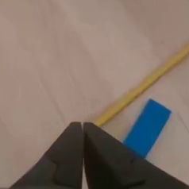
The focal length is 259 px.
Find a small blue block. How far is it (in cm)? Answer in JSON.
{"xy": [147, 127], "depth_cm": 20.0}
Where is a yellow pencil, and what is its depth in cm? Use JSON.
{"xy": [151, 76], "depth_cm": 20.8}
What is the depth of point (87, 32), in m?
0.223
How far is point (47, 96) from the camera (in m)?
0.221
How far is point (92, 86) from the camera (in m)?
0.216
